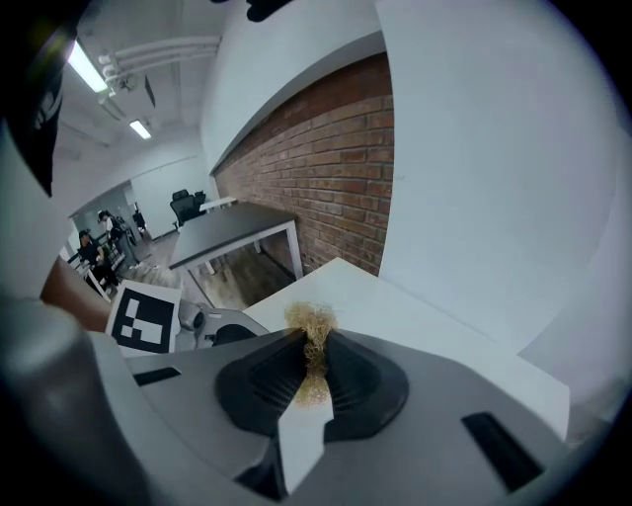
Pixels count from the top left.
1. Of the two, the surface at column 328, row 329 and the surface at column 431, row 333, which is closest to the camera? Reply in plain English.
Pretty sure it's the surface at column 328, row 329.
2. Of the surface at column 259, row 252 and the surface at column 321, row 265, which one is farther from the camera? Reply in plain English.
The surface at column 259, row 252, it's more distant.
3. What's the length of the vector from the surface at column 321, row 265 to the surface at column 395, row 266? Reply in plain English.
It comes to 66.1 cm.
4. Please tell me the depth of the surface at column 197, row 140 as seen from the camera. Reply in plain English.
About 278.2 cm.
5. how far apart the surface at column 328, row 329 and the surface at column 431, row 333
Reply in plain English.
27.8 cm
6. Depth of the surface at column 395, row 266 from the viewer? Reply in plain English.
34.0 cm from the camera.
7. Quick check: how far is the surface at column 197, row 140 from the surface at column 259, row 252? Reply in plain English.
That's roughly 404.4 cm.
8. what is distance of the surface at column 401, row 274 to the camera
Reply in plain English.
Estimated at 33.2 cm.
